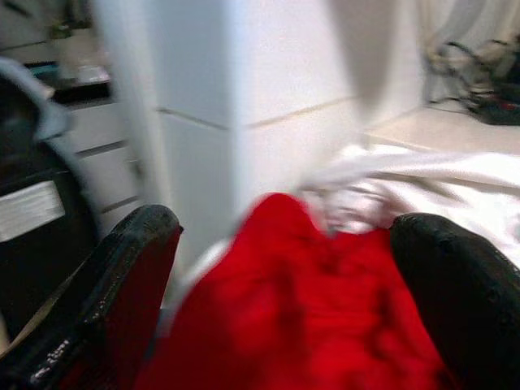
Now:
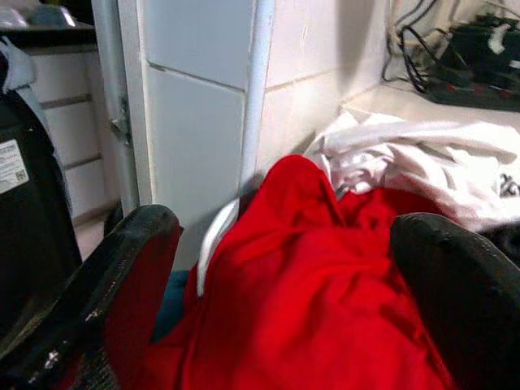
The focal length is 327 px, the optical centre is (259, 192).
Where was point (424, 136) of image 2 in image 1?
[413, 171]
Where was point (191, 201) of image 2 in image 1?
[200, 235]
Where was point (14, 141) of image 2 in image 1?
[51, 182]
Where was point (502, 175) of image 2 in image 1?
[517, 215]
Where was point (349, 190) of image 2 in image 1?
[337, 229]
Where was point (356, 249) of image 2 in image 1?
[325, 300]
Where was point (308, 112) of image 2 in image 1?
[319, 144]
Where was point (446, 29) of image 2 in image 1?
[510, 39]
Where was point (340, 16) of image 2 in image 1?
[347, 44]
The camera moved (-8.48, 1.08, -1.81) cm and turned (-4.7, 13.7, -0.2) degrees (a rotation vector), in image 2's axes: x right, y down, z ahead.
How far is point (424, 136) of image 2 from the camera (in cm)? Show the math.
Same point in image 1: (413, 171)
Lens distortion: small
Corrected for the turn = (413, 171) rotated by (4.7, -13.7, 0.2) degrees = (327, 147)
Shift in x = 327 - 424 = -97 px
Pixels from centre = 327 - 259 = 68 px
Depth = (focal length * move right - pixels from centre * move ahead) / shift = (327 * (-8.48) - 68 * (-1.81)) / (-97) = (-2772.96 - (-123.08)) / (-97) = -2649.88 / (-97) = 27.3 cm
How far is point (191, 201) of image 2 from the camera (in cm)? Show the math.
Same point in image 1: (200, 235)
Lens distortion: small
Corrected for the turn = (200, 235) rotated by (4.7, -13.7, 0.2) degrees = (115, 210)
Shift in x = 115 - 191 = -76 px
Pixels from centre = 115 - 259 = -144 px
Depth = (focal length * move right - pixels from centre * move ahead) / shift = (327 * (-8.48) - (-144) * (-1.81)) / (-76) = (-2772.96 - 260.64) / (-76) = -3033.6 / (-76) = 39.9 cm
